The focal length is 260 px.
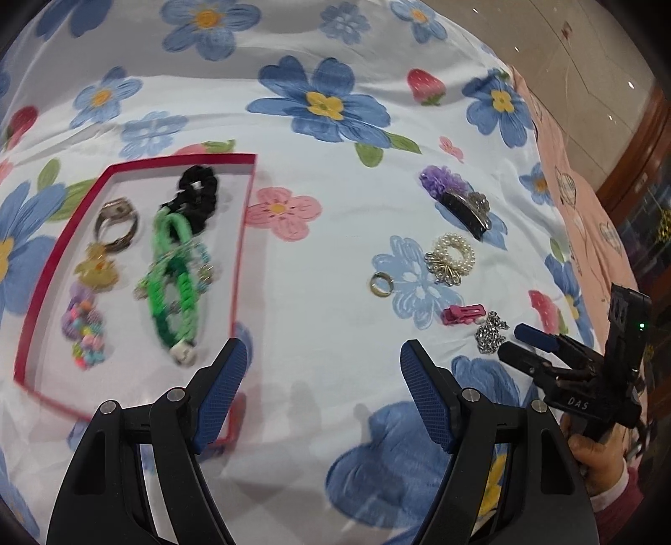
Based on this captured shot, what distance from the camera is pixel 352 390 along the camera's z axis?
0.570ft

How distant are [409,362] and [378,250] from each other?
0.569 feet

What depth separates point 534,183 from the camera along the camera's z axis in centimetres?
47.5

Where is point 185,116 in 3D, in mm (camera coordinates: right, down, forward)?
(-214, -247, 302)

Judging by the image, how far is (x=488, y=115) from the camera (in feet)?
1.607

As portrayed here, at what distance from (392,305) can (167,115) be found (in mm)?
421

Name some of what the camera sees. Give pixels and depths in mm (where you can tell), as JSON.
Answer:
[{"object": "red-rimmed tray", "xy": [224, 245], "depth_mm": 223}, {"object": "green chain", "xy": [174, 276]}, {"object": "silver bangle", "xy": [117, 224]}, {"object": "pink cloth", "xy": [587, 201]}, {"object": "black scrunchie", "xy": [197, 196], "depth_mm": 232}]

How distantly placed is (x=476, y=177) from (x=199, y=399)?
0.627 metres

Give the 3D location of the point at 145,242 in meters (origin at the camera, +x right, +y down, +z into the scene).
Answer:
(-0.173, -0.033, 0.208)

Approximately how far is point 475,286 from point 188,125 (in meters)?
0.455

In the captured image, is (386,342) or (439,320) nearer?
(386,342)

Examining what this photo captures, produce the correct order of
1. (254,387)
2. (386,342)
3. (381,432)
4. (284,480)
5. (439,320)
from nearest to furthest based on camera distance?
(284,480) < (381,432) < (254,387) < (386,342) < (439,320)

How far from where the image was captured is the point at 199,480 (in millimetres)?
42

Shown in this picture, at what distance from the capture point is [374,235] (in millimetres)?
272

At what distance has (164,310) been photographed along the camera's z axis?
160mm

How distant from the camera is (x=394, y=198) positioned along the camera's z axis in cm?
31.8

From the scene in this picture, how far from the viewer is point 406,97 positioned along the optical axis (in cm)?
47.4

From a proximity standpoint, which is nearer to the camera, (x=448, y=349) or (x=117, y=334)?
(x=117, y=334)
